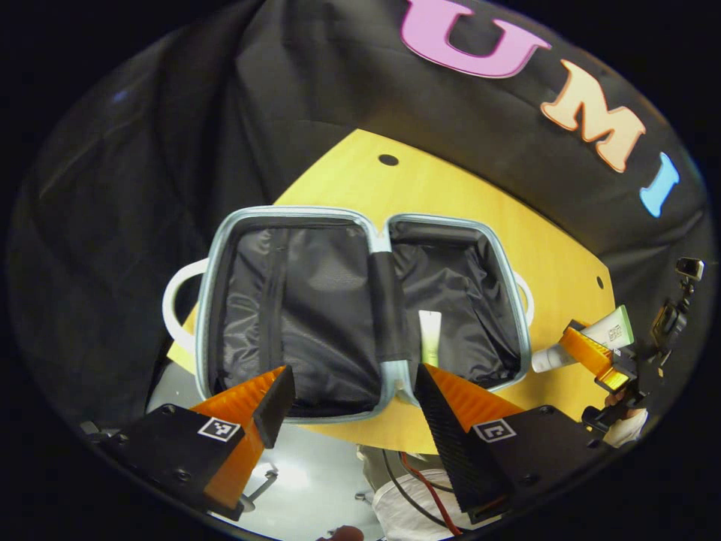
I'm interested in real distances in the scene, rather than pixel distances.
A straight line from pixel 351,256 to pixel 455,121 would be 504mm long.
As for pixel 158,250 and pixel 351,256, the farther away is pixel 158,250.
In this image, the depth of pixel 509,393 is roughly 320mm.
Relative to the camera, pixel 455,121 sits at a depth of 469mm.
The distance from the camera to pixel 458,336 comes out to 348mm.
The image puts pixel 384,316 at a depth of 277mm.
